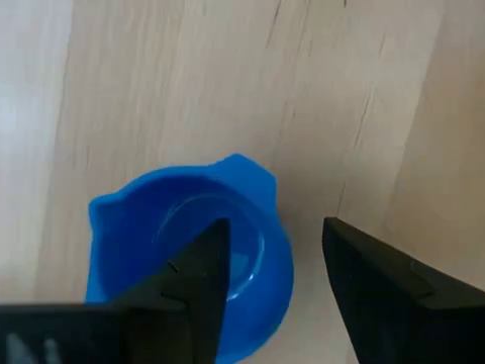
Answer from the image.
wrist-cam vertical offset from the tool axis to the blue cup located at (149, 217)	Up by 0.2 centimetres.
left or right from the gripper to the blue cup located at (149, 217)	Left.
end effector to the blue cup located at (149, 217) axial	0.9 centimetres.
